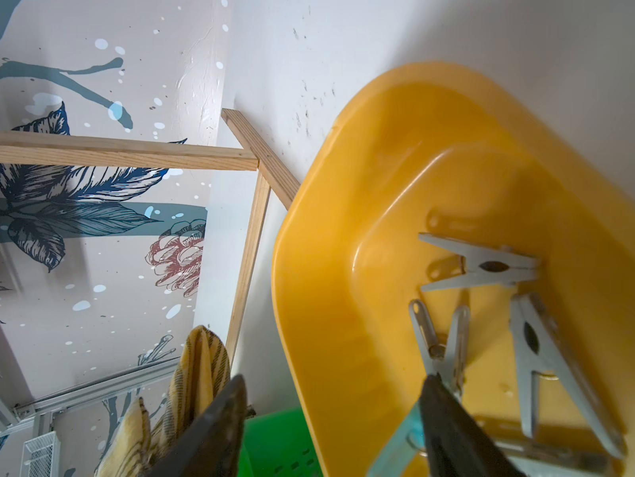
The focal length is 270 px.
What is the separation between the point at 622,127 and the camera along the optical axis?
85mm

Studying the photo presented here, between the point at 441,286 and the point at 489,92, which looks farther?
the point at 441,286

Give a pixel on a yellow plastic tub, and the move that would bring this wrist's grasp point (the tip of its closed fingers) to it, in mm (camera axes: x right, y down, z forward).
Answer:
(320,268), offset (-3, -30, 93)

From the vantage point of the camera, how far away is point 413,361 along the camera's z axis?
0.537ft

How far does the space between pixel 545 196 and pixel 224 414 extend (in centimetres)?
13.8

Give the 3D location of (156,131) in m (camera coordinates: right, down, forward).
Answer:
(-0.282, -0.176, 0.486)

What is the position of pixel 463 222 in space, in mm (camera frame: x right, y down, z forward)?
(74, -8, 132)

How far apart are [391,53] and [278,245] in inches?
5.22

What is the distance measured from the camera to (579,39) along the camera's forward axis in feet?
0.300

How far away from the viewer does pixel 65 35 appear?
36.9 cm

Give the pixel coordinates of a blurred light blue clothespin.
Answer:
(396,441)

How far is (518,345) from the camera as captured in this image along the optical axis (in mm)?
107

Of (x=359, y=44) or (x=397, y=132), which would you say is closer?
(x=397, y=132)

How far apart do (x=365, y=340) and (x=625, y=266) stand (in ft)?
0.449

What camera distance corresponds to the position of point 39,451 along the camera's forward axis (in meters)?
0.684

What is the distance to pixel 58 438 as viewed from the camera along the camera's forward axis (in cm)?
76.1

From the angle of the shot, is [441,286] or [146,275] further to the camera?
[146,275]

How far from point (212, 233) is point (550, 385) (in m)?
0.555

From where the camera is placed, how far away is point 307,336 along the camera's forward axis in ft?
0.581
